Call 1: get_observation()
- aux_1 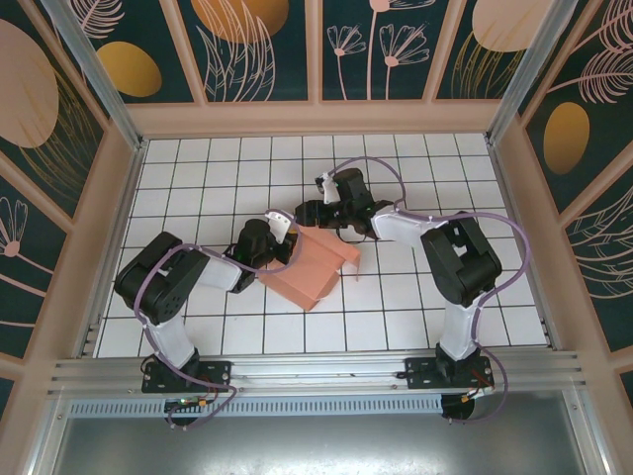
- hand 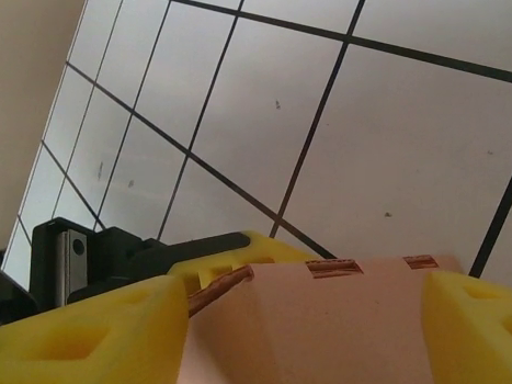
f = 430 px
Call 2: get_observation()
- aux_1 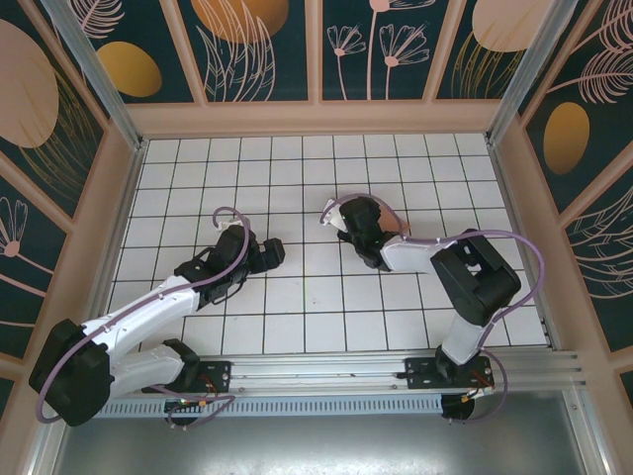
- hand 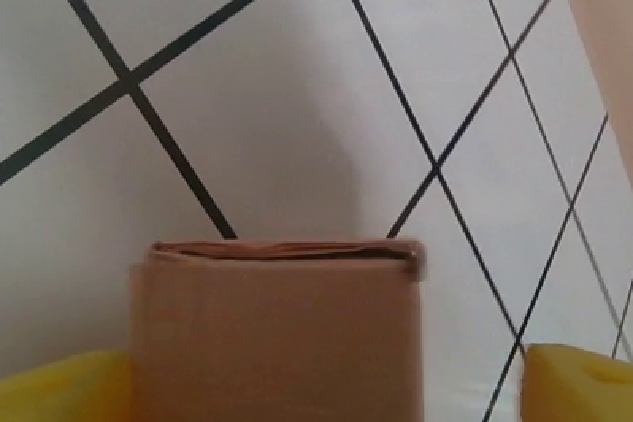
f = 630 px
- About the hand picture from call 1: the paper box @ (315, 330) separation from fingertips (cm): 1.1
